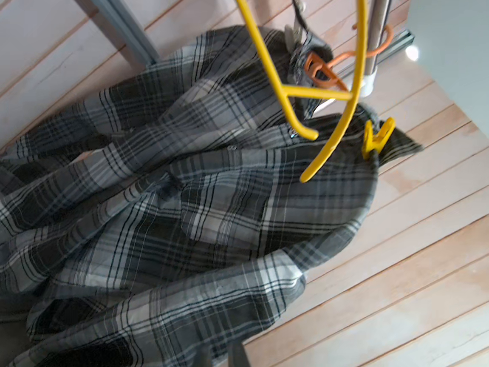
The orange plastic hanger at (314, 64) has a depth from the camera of 351 millimetres.
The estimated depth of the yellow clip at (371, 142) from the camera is 286 millimetres.
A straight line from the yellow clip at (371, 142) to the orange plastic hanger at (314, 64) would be 125 millimetres long.
